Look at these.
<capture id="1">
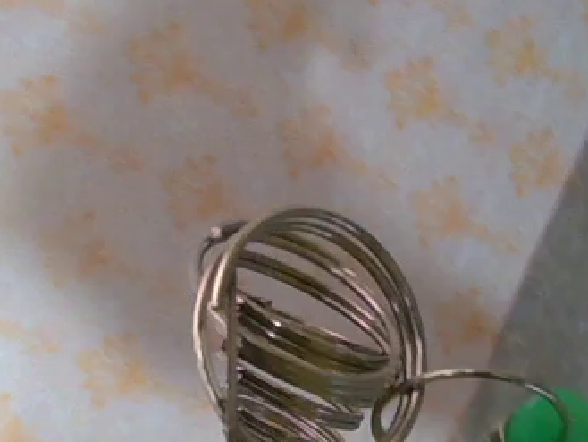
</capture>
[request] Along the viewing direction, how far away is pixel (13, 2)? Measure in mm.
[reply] 456 mm
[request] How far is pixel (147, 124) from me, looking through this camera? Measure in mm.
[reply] 494 mm
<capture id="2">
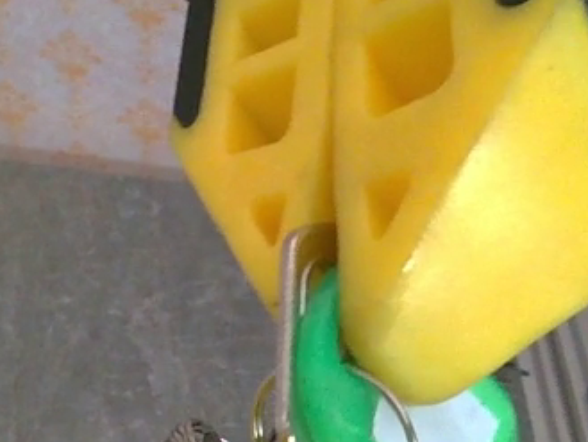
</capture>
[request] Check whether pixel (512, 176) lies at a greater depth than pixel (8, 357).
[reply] no
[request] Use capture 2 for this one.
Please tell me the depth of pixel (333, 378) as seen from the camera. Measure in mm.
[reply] 64 mm
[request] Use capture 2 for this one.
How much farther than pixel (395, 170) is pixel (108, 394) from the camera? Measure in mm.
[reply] 428 mm
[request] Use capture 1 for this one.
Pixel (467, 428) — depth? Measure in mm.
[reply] 580 mm
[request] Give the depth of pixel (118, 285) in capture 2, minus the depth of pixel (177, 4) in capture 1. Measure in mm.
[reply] 81 mm
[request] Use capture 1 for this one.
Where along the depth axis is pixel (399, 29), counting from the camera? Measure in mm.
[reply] 553 mm
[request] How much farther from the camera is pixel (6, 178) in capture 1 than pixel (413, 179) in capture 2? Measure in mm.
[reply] 398 mm
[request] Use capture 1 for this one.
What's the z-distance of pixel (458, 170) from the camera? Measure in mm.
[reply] 581 mm
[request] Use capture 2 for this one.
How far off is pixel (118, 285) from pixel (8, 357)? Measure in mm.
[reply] 109 mm
